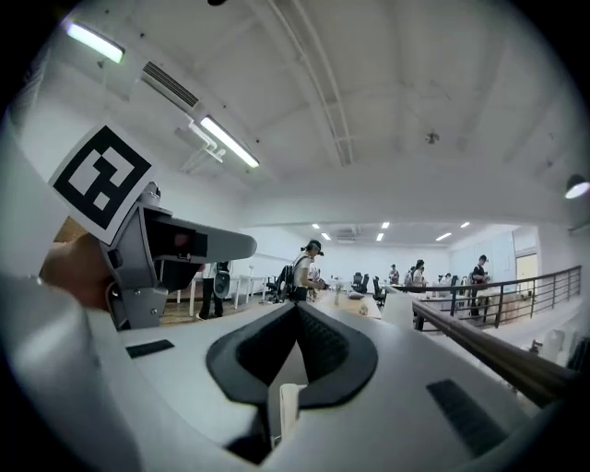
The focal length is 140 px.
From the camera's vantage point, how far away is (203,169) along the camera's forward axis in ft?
9.188

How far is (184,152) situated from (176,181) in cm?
69.9

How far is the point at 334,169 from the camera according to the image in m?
2.870

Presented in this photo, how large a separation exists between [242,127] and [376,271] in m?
6.793

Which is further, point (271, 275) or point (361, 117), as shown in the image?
point (271, 275)

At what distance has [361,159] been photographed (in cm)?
262.3

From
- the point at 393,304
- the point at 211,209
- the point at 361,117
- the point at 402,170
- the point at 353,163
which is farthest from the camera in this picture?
the point at 211,209

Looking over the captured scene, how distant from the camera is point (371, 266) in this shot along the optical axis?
18.689 ft

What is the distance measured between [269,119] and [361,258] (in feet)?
19.717

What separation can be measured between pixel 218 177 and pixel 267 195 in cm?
139.6

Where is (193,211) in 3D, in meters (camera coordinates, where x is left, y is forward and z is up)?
(2.357, 2.715, 0.530)

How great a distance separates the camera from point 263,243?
15.448 feet

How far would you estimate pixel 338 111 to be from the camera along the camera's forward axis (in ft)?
5.446

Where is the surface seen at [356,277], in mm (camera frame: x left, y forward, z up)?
(-2664, 5780, -1931)

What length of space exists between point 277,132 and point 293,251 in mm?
4999

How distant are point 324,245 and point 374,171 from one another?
441.7 cm

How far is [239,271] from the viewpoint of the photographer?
3.879 m

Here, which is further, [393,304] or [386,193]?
[386,193]

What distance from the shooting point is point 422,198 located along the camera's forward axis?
6.604 feet

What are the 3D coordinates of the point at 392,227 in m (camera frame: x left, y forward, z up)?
(-3.932, 5.057, 0.311)

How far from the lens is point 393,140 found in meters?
1.994

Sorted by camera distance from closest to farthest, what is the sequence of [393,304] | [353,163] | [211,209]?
[393,304], [353,163], [211,209]
